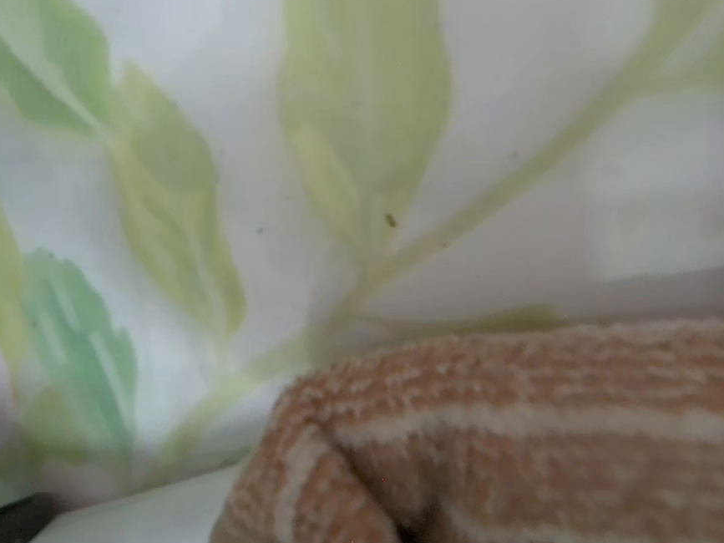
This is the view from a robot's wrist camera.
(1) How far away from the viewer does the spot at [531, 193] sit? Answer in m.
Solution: 0.082
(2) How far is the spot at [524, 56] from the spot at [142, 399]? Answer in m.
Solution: 0.098
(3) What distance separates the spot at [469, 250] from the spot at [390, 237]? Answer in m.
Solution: 0.013
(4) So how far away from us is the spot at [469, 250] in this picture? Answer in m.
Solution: 0.089
